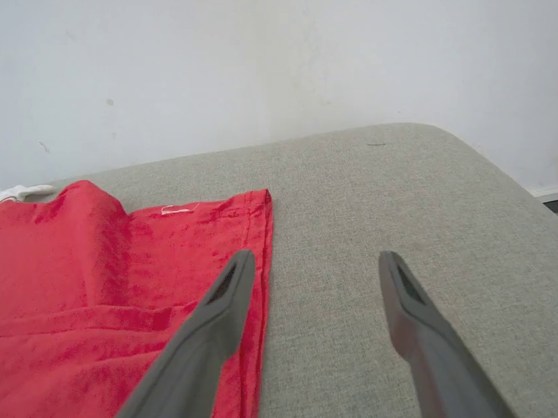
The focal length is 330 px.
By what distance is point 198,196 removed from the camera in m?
0.32

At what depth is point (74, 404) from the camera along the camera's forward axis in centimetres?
16.6

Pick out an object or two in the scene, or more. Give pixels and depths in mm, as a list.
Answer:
- garment (29, 312): 230 mm
- white wall (227, 61): 476 mm

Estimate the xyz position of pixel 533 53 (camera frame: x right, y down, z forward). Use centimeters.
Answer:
(41.4, -25.6, 48.6)

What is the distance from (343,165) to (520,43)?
41.0 cm

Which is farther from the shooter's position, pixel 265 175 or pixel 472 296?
pixel 265 175

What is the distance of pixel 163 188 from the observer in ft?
1.12

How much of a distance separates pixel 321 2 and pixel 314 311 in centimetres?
41.8

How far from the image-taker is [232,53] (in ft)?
1.55

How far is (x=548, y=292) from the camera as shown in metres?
0.19

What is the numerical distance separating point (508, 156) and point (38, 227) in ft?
2.44

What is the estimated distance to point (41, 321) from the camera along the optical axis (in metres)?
0.21

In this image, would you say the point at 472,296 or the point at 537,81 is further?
the point at 537,81

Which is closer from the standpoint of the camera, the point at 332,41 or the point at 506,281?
the point at 506,281

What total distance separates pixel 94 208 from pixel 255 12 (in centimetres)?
33.2

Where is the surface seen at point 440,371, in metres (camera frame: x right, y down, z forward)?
(0.034, 0.035, 0.064)

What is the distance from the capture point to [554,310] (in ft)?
0.58

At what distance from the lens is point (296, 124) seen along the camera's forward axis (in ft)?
1.77
